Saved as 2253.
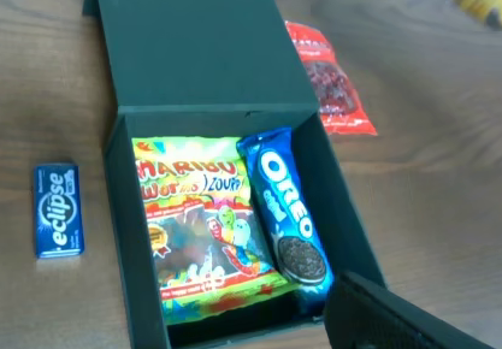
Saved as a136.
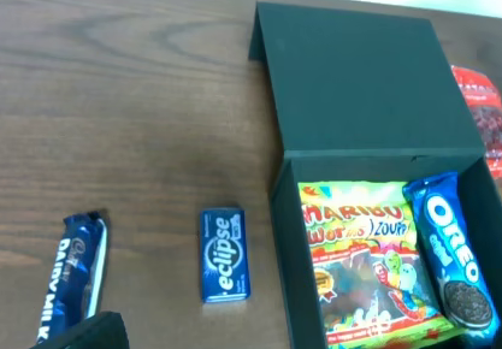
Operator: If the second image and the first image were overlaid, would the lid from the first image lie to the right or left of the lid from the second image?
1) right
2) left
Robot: 2
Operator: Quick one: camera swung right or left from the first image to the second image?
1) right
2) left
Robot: 2
